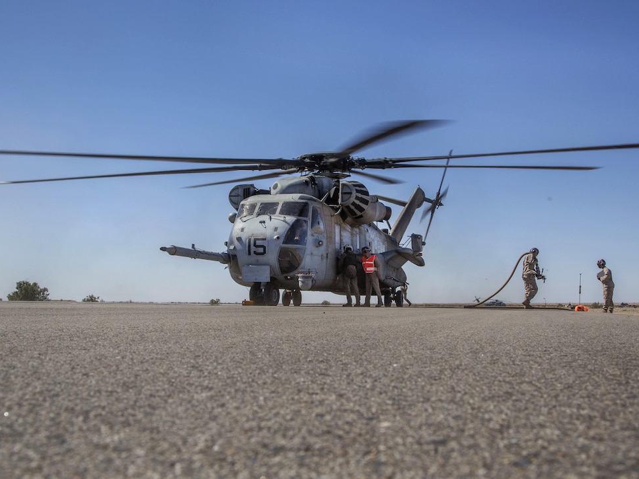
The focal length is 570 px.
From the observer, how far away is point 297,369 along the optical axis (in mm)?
2669

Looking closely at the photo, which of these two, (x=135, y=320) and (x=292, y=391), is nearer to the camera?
(x=292, y=391)

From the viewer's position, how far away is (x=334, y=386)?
2275mm

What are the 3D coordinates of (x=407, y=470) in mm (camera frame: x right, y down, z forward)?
(200, 525, 1289)

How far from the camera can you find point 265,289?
14383 millimetres

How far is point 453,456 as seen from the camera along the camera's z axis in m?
1.38

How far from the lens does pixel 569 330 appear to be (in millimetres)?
5563

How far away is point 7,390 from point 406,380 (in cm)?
154

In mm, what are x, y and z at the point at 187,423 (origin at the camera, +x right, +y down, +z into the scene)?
(-387, 538, 1665)

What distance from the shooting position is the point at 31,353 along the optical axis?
10.1ft

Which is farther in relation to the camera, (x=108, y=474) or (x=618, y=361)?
(x=618, y=361)

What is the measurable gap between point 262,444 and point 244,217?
13575 millimetres

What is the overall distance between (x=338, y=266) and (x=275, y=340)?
1213cm

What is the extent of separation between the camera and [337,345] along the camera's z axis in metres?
3.70

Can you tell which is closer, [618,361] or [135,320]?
[618,361]

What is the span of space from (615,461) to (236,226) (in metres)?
13.8

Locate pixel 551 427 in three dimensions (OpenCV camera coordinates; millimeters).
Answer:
(675, 546, 1644)

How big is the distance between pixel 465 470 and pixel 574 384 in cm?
127

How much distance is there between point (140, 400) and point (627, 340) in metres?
3.87

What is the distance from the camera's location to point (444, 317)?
823 cm

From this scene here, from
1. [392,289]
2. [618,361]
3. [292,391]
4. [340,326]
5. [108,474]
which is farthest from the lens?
[392,289]

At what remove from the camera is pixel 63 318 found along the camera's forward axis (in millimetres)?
6293

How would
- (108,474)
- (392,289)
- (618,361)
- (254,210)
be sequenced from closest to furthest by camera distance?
(108,474), (618,361), (254,210), (392,289)
